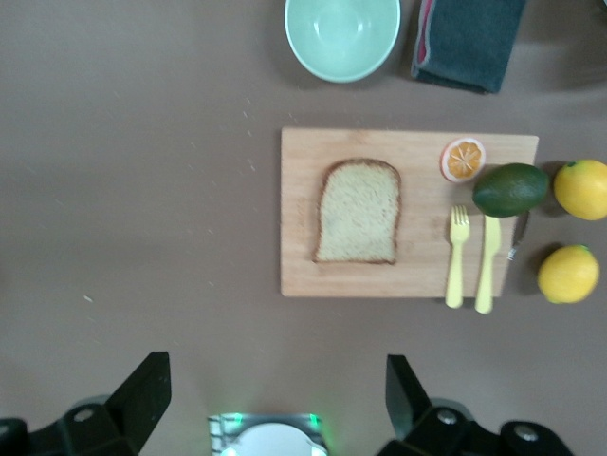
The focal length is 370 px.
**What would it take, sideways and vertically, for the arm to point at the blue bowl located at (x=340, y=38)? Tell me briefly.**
About 0.053 m to the right and 0.248 m up.

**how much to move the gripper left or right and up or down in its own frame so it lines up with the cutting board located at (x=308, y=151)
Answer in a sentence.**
In the gripper's own frame, pointing the fingers straight at the cutting board located at (x=308, y=151) calls for a shift of 0.017 m to the right and 0.123 m up.

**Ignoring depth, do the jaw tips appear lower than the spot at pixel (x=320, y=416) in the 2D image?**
No.

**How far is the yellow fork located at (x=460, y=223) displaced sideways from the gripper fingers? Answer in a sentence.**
I'd say 0.223 m to the right.

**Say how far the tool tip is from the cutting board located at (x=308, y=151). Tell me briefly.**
Around 0.341 m, I'd say.

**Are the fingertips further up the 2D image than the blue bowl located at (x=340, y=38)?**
No.

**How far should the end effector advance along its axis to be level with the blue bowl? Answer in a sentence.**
I'd say 0.287 m.

